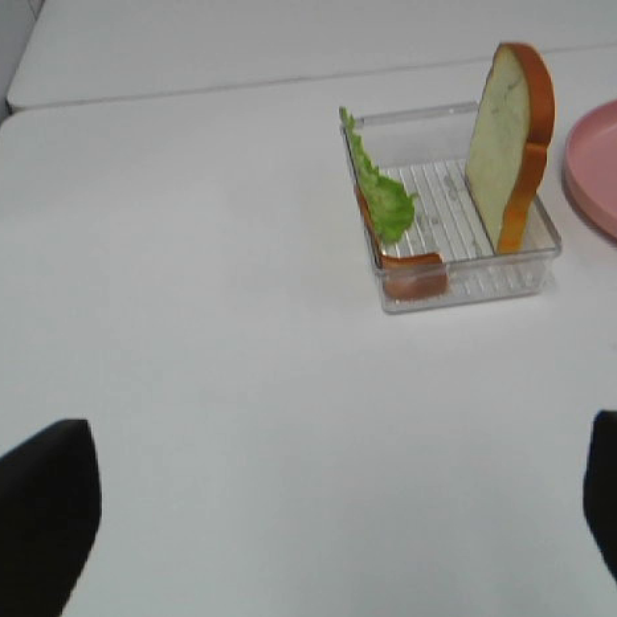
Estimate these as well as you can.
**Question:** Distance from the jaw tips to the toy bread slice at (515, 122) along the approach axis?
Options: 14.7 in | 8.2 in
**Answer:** 14.7 in

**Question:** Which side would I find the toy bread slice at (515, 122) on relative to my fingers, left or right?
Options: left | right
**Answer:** right

